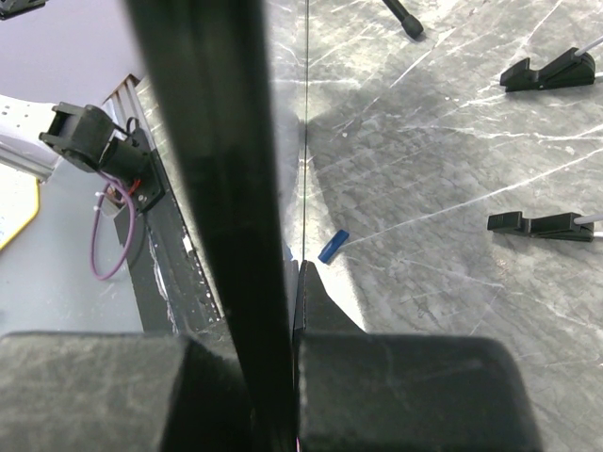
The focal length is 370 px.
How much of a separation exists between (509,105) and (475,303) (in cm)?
19.7

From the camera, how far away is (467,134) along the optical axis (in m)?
0.371

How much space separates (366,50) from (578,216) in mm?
333

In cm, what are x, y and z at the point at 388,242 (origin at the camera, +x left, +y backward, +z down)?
(-8.0, -37.3, 1.8)

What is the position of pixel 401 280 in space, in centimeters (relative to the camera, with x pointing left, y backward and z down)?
(-8.9, -35.3, 5.3)

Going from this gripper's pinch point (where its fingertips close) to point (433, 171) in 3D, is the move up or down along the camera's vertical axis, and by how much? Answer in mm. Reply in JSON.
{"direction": "up", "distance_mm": 72}

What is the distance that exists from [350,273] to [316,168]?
0.145m

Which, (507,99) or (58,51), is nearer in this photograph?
(507,99)

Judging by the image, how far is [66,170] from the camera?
31.76 inches

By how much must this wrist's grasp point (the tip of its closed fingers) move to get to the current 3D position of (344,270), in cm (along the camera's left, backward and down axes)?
(-4.2, -23.8, 3.0)

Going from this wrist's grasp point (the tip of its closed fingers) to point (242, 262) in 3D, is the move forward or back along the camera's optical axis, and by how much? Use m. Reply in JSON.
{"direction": "back", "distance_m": 0.090}

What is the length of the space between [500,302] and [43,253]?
0.804 metres

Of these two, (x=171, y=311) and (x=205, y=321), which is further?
(x=171, y=311)

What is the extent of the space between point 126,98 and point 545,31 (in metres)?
0.754

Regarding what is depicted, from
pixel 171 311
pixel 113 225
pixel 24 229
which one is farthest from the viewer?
pixel 24 229

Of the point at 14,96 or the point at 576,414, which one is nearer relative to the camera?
the point at 576,414

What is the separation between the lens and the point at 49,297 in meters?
0.658

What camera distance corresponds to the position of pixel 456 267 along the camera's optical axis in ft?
1.089

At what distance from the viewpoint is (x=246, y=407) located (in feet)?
0.200

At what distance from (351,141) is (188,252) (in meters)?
0.270

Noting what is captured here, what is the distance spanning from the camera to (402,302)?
0.345m

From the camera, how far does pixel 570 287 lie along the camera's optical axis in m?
0.284

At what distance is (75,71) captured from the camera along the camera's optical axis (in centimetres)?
76.1

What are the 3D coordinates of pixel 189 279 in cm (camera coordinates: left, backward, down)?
(16.0, -49.6, 7.4)

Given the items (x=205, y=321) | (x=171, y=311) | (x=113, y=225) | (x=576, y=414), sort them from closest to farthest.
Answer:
(x=576, y=414), (x=205, y=321), (x=171, y=311), (x=113, y=225)

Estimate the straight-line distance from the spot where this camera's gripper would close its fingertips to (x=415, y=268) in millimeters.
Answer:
228

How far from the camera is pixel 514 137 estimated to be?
1.137 feet
